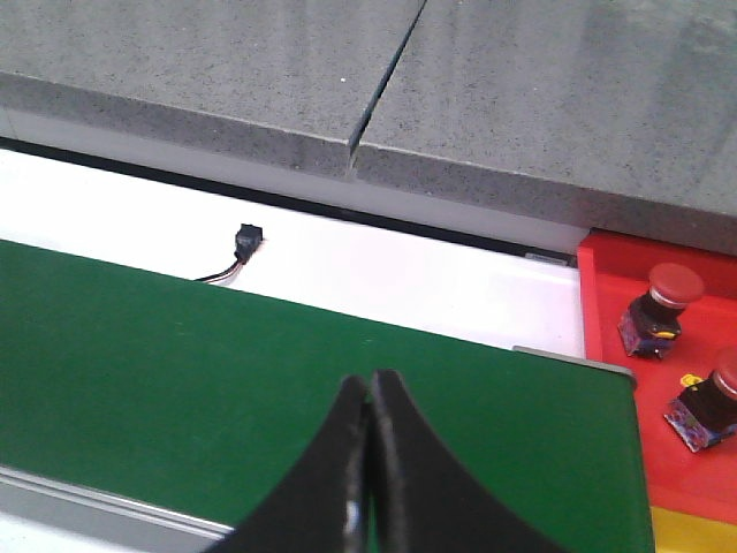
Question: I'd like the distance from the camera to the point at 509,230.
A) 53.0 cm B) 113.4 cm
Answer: A

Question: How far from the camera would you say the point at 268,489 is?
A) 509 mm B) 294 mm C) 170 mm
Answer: B

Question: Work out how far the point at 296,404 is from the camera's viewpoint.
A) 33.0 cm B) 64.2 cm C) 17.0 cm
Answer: A

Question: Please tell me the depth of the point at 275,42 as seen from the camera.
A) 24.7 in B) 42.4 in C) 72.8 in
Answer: A

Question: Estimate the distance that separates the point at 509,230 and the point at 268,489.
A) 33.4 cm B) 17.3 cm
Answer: A

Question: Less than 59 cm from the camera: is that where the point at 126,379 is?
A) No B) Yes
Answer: B

